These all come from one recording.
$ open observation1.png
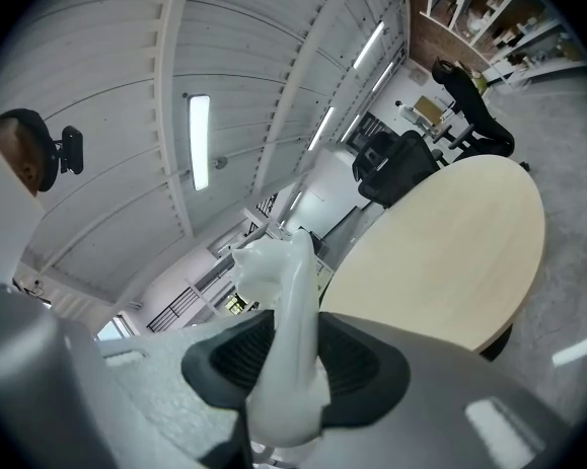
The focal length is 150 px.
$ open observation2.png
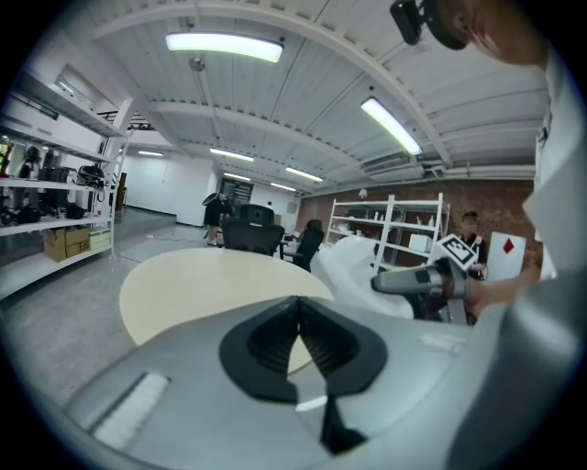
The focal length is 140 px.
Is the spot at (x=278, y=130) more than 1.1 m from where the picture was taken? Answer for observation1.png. Yes
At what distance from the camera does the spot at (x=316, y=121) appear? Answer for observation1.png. 3.01 m
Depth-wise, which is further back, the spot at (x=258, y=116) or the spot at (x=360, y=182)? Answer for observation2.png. The spot at (x=360, y=182)
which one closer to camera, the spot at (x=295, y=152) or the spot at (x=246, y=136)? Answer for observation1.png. The spot at (x=246, y=136)
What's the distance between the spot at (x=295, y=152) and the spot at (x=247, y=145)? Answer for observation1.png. 1.64 m
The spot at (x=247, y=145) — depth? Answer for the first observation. 2.10 m
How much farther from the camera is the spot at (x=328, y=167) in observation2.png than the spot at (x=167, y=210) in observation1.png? 1.74 m
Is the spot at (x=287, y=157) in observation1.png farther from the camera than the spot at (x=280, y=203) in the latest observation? No
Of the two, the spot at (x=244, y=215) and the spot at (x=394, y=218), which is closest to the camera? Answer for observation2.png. The spot at (x=244, y=215)
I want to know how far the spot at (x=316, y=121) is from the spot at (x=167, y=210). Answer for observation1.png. 3.38 m
